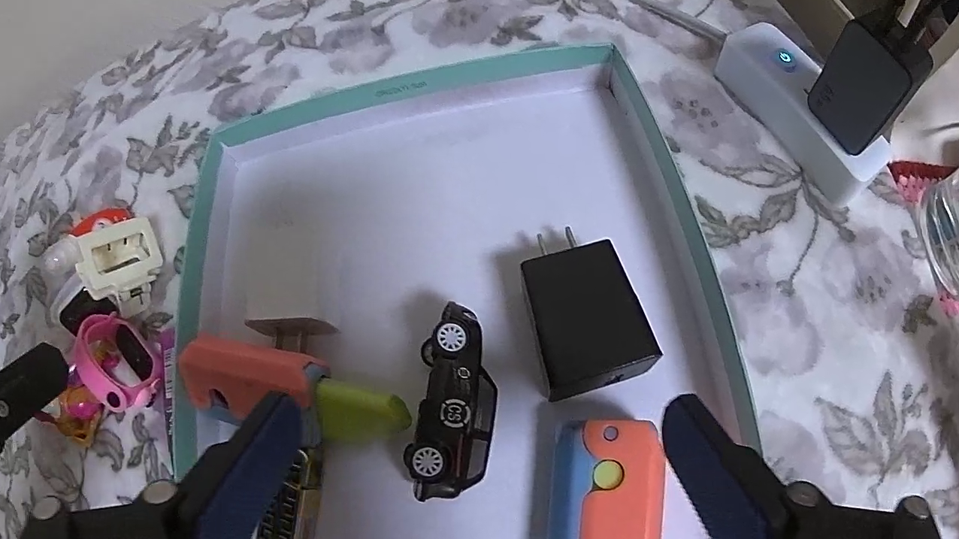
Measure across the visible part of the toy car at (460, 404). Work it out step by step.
Real span: about 2.5 cm
Edges: (423, 399), (495, 410)
Apparent span = sqrt((495 - 423)^2 + (410 - 399)^2) = 73 px
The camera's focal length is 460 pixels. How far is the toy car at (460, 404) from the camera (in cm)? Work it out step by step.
Depth = focal length * real span / apparent span = 460 * 2.5 / 73 = 15.8 cm
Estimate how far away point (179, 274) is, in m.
0.230
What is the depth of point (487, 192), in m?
0.219
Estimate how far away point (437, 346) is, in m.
0.158
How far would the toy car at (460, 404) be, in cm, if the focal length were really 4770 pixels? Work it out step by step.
Depth = focal length * real span / apparent span = 4770 * 2.5 / 73 = 163.4 cm
